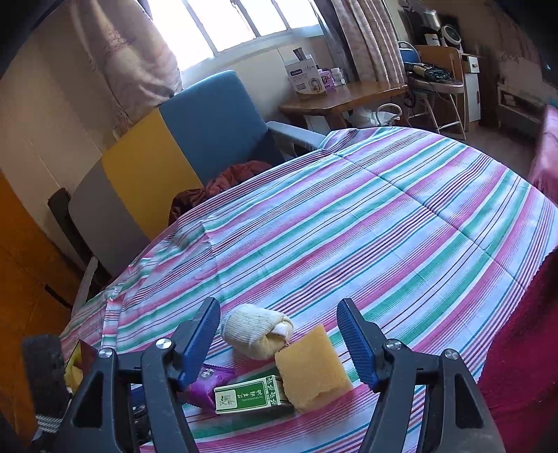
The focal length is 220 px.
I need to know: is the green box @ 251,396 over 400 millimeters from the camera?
no
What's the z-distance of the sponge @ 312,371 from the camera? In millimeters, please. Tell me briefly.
The camera is 158 millimeters from the sponge @ 312,371.
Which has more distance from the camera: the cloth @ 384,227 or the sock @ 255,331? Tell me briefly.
I'd go with the cloth.
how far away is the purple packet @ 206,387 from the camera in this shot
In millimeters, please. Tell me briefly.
I'd estimate 181 millimeters.
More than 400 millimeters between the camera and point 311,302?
no
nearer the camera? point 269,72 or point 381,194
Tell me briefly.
That would be point 381,194.
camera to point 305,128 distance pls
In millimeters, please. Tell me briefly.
Its depth is about 1135 millimeters.
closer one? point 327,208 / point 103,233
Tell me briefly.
Should be point 327,208.
